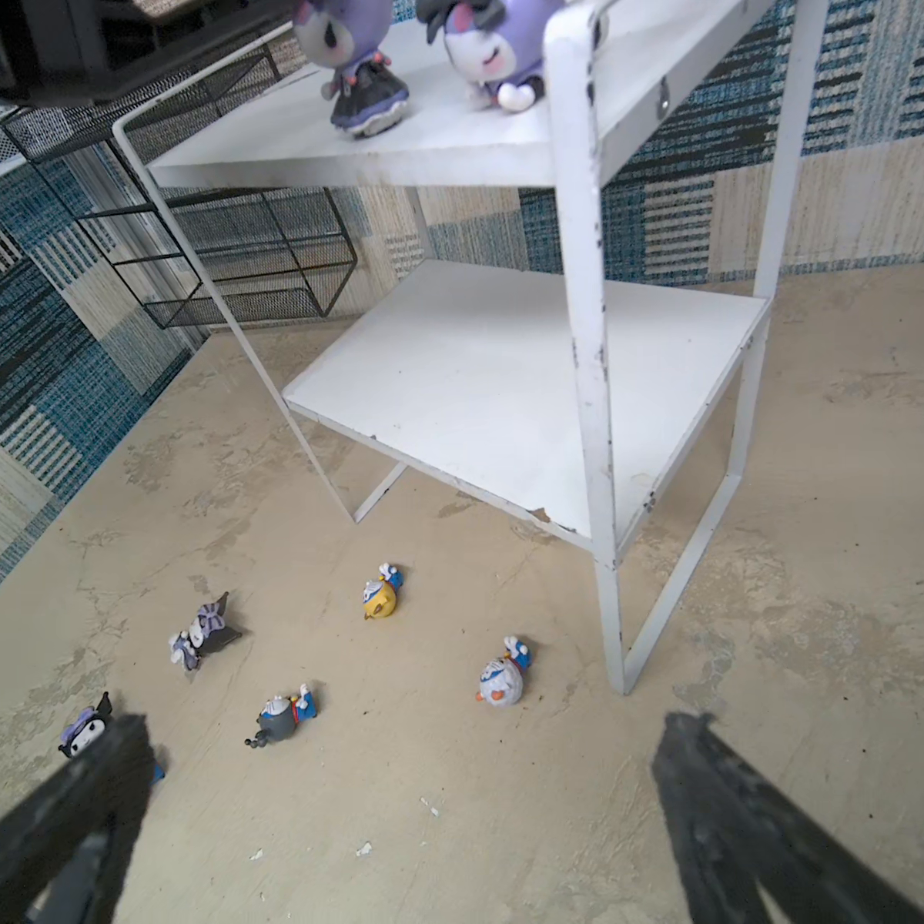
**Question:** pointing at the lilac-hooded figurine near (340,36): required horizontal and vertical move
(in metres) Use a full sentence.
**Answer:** The in-plane displacement between the gripper axis and the lilac-hooded figurine near (340,36) amounts to 0.019 m to the left and 0.126 m up.

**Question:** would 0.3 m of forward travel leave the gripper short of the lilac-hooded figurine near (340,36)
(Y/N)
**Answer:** N.

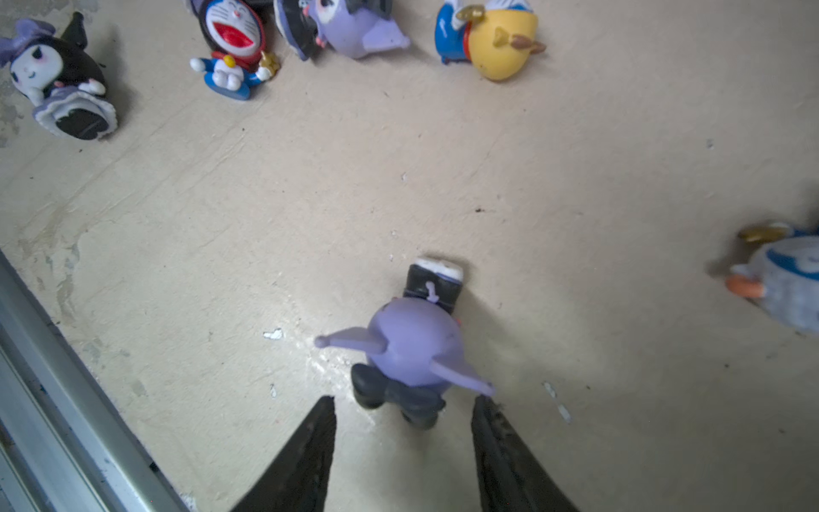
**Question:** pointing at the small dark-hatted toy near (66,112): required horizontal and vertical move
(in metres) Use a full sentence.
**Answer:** The in-plane displacement between the gripper axis and the small dark-hatted toy near (66,112) amounts to 0.174 m to the left and 0.081 m up.

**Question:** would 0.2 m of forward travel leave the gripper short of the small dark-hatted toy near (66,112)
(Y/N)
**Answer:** N.

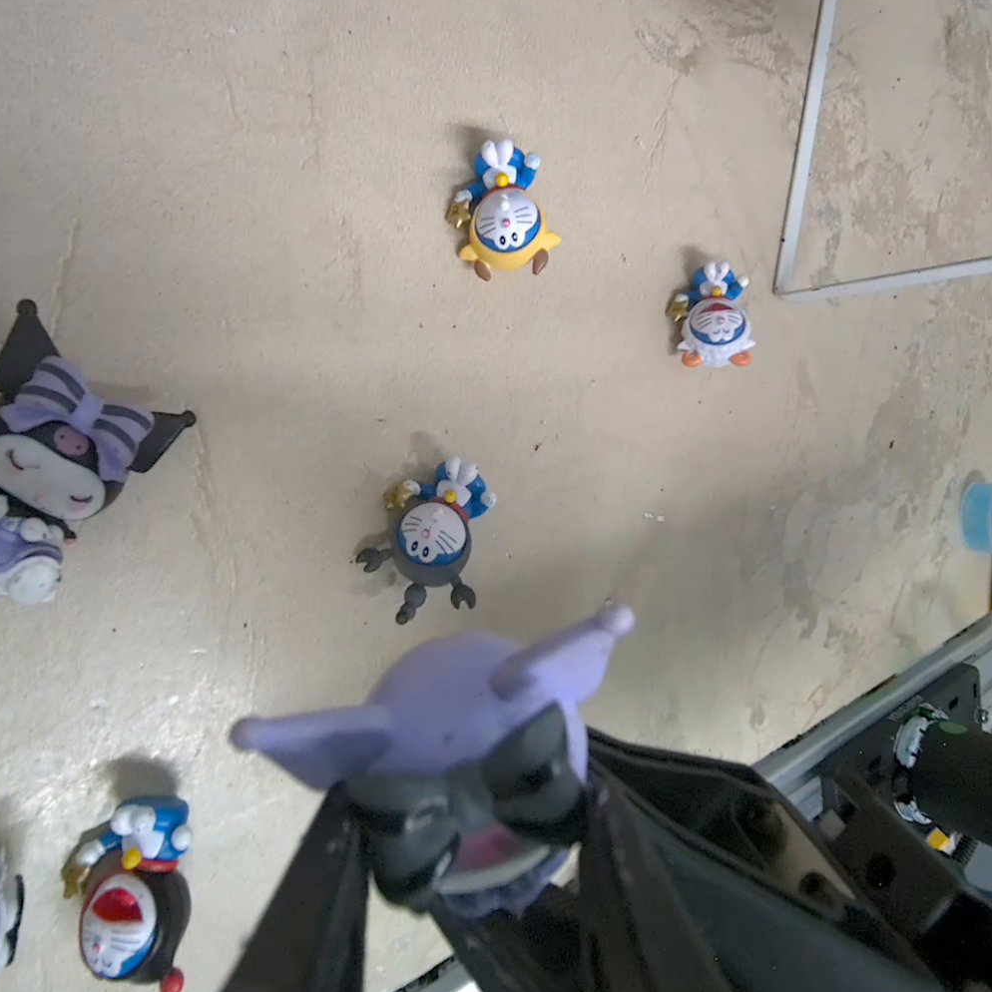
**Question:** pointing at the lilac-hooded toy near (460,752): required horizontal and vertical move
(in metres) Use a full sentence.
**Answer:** The in-plane displacement between the gripper axis and the lilac-hooded toy near (460,752) amounts to 0.003 m to the left and 0.013 m up.

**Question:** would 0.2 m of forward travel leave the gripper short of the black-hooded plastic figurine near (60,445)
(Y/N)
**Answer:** N.

